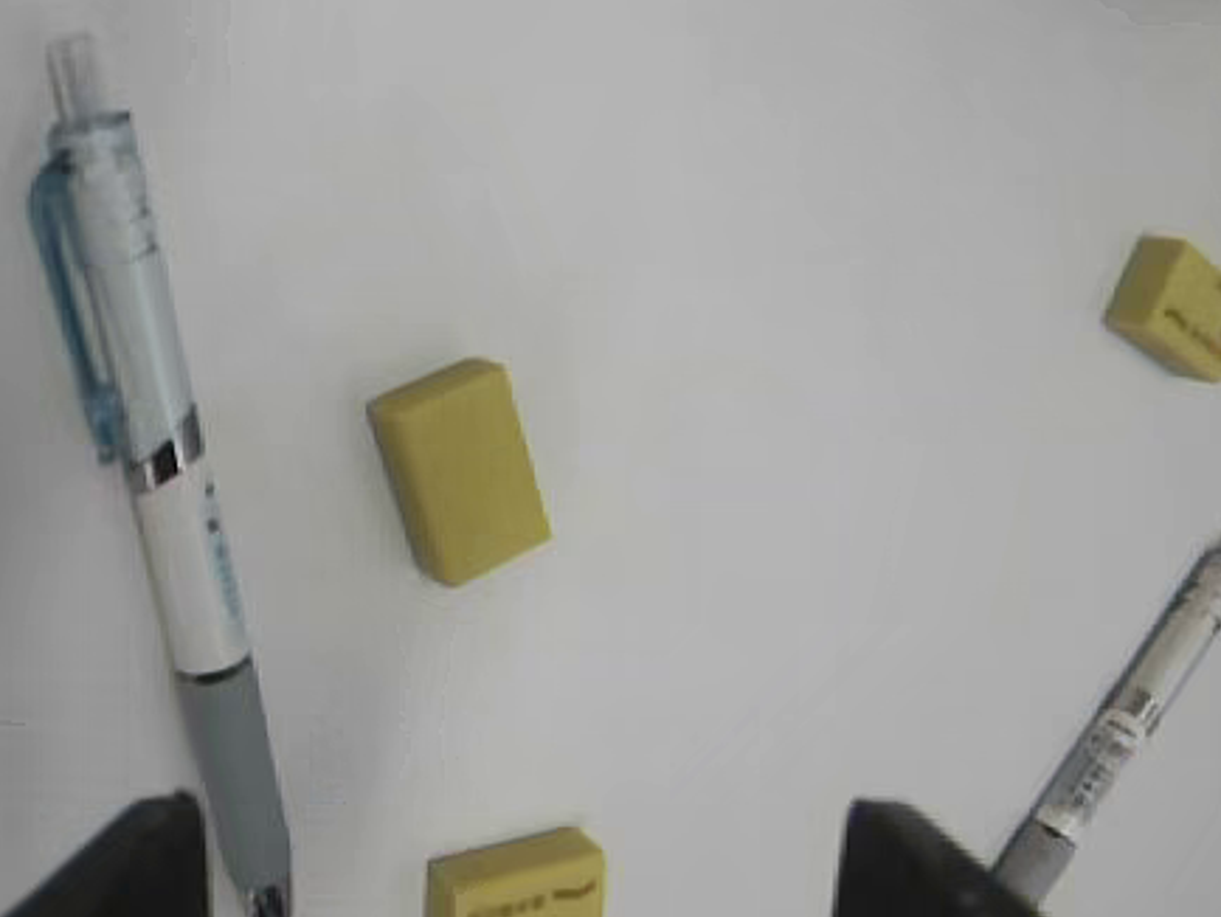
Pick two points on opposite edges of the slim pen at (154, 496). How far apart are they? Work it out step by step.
Physical size ~ 13.8 cm
Endpoints: (54, 43), (248, 916)
Size in pixels = sqrt((248 - 54)**2 + (916 - 43)**2) = 894 px
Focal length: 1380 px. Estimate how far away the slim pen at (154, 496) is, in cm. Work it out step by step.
Depth = focal length * physical size / size in pixels = 1380 * 13.8 / 894 = 21.3 cm
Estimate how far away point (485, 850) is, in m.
0.256
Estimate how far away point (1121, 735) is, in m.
0.329
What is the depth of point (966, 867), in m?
0.104
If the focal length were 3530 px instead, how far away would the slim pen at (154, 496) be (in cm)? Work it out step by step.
Depth = focal length * physical size / size in pixels = 3530 * 13.8 / 894 = 54.5 cm
